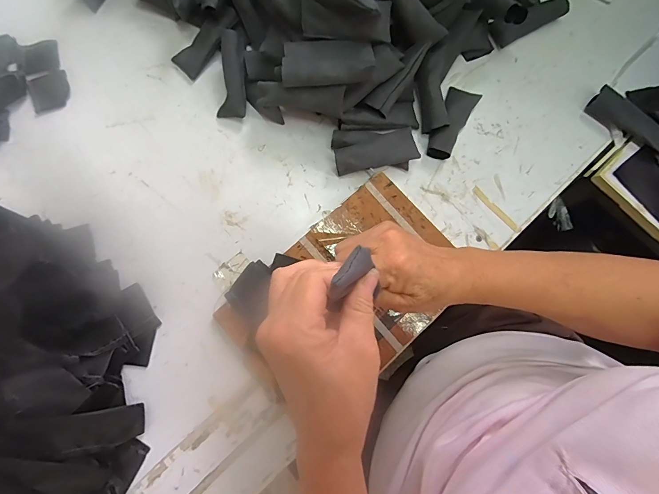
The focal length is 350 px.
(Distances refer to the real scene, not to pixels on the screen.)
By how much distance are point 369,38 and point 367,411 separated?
1.308 feet

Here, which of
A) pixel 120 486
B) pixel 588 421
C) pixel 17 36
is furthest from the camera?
pixel 17 36

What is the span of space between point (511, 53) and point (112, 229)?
1.911 ft

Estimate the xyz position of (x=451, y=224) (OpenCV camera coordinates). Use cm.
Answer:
(15.8, -3.0, 44.4)

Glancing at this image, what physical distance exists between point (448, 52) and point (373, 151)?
162 millimetres

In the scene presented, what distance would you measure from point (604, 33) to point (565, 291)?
0.443 meters

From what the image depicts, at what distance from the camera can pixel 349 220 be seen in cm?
43.5

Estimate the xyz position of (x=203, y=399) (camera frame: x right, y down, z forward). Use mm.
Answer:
(-145, 177, 418)

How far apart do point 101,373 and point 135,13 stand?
48.8 centimetres

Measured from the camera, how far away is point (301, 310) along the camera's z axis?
0.625 ft

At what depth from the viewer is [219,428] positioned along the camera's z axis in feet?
1.353

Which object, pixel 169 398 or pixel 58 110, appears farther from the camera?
pixel 58 110

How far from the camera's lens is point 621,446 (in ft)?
0.623

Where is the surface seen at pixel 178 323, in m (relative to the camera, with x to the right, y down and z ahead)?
(-0.180, 0.090, 0.428)

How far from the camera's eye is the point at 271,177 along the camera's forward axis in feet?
1.503

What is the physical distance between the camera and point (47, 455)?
363 millimetres

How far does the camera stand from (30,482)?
36.8 centimetres

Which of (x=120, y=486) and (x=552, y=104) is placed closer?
(x=120, y=486)

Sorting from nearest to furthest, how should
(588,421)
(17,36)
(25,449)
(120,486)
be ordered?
(588,421), (25,449), (120,486), (17,36)

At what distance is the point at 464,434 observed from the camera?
294 mm

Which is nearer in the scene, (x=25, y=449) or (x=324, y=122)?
(x=25, y=449)

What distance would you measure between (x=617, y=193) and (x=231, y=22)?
1.828 feet

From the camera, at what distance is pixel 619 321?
271 millimetres
